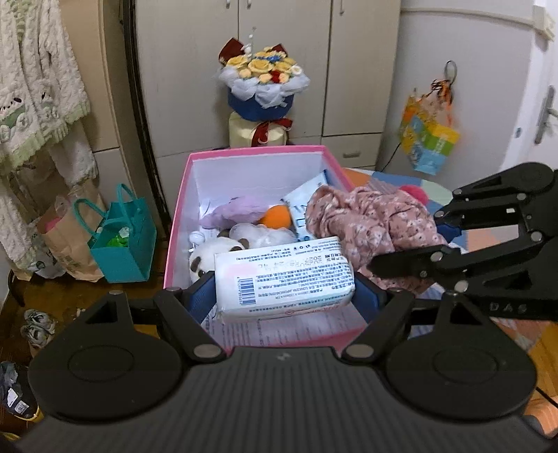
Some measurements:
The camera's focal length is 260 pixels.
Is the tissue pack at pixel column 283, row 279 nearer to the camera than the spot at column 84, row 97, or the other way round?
the tissue pack at pixel column 283, row 279
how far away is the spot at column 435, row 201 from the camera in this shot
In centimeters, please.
49.2 cm
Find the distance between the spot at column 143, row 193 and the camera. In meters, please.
1.166 m
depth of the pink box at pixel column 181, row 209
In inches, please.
10.9 in
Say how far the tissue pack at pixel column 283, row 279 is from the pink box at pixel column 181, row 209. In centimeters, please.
18.7 cm
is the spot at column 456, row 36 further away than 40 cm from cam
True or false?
true
